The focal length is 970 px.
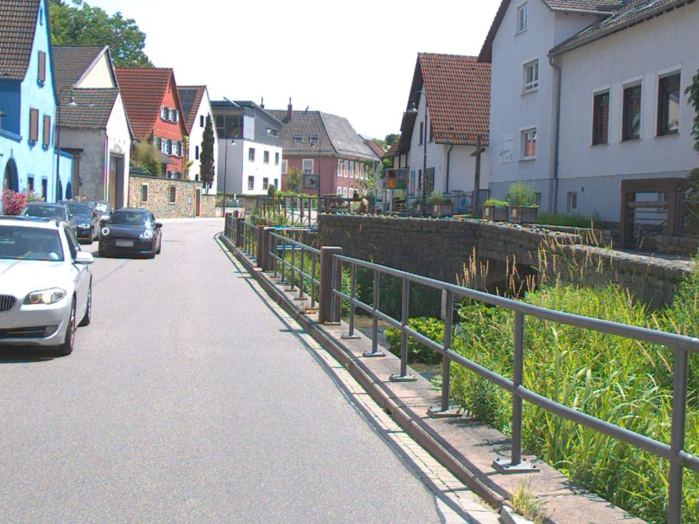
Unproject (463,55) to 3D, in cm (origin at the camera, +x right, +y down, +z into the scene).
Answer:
(670, -1156, 5631)

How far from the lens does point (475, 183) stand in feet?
171

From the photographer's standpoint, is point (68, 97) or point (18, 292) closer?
point (18, 292)

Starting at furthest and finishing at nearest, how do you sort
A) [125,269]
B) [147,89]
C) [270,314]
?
[147,89] → [125,269] → [270,314]

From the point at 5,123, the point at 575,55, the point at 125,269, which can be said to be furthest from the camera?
the point at 5,123

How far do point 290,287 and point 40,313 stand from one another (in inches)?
410

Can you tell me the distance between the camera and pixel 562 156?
121 feet

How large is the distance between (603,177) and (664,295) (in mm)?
20753

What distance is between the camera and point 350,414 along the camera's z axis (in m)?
8.02

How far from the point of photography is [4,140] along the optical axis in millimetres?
40387

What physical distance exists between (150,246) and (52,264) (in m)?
19.1

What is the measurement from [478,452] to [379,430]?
1155 millimetres

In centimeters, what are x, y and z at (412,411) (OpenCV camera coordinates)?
(52, 116, 784)

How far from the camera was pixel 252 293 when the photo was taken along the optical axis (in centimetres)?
2081

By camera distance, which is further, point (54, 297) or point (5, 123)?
point (5, 123)

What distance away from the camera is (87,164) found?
6016 centimetres

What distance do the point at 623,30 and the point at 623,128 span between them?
10.2ft

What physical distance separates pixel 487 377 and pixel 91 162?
55607mm

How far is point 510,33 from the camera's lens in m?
42.7

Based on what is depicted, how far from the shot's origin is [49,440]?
6929 mm

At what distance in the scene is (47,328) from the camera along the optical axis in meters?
10.9

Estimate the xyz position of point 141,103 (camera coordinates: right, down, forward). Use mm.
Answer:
(-16752, -12243, 78293)

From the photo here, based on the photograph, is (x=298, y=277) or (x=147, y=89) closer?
(x=298, y=277)
